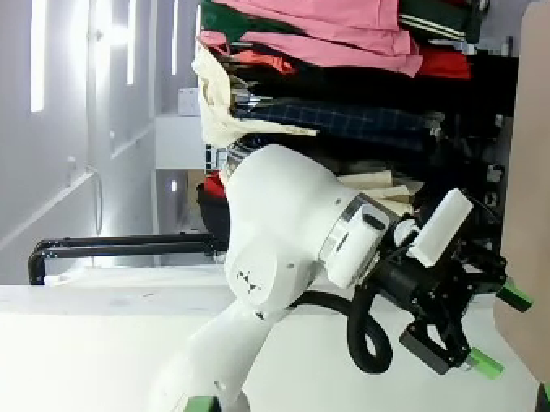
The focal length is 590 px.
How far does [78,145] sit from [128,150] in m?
1.203

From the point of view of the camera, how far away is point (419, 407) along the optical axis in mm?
2125

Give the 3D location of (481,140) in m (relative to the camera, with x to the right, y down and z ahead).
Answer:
(1.146, -0.378, 3.149)

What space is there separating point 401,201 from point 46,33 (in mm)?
2314

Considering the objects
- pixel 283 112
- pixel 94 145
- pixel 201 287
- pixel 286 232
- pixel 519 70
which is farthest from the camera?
pixel 94 145

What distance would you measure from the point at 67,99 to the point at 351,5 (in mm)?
2453

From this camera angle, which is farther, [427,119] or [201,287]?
[201,287]

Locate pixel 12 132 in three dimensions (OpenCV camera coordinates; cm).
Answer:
(-137.6, -38.6, 285.3)

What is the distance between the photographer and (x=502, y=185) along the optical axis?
9.963ft

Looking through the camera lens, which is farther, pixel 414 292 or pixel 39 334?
pixel 39 334

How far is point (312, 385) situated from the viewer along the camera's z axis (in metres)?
2.089

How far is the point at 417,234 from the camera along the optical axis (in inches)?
20.29

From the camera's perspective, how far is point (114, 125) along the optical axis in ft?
15.503

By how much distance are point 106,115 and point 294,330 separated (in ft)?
9.895

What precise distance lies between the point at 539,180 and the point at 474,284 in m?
0.384

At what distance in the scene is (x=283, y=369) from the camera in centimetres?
207.3

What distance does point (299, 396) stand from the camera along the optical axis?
2.098 m

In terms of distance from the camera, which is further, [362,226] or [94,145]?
[94,145]

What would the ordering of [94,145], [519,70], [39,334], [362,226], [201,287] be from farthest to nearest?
[94,145] → [201,287] → [39,334] → [519,70] → [362,226]

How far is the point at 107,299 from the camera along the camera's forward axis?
2197 mm

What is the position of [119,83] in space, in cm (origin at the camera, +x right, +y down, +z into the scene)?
(-131.4, -101.3, 474.1)

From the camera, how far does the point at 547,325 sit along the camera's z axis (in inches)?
32.44

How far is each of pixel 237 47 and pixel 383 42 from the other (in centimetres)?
47.5
